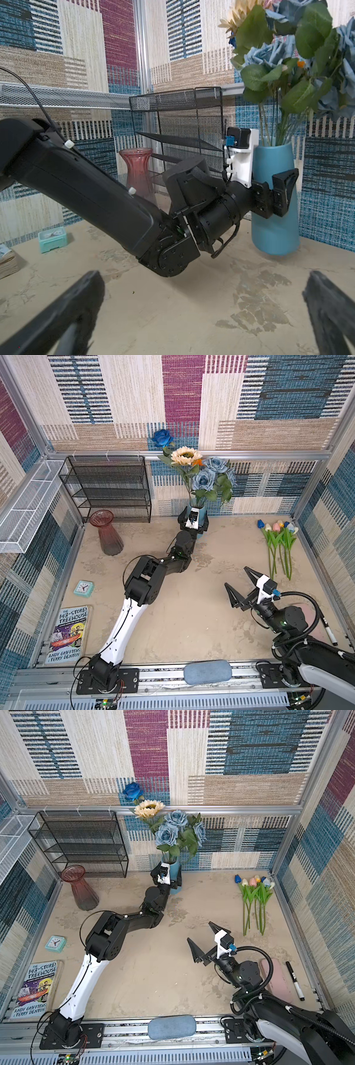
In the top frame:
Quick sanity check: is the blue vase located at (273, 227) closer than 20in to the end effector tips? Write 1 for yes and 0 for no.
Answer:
1
